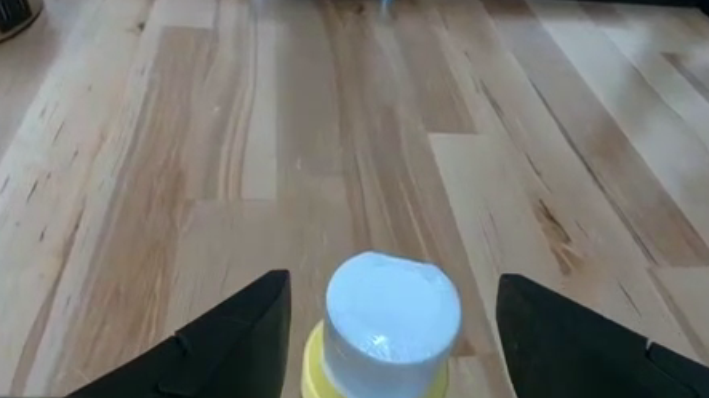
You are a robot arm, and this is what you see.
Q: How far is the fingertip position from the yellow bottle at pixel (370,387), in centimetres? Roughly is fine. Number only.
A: 2
